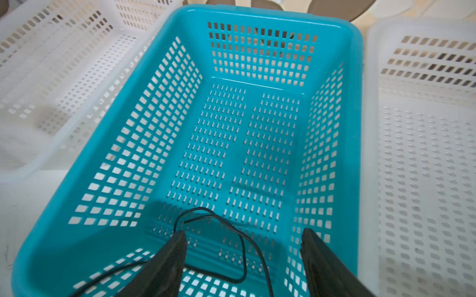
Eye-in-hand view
What distance lies between the teal basket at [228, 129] and the tips of the gripper?
Answer: The teal basket sits 0.206 m from the gripper's fingertips.
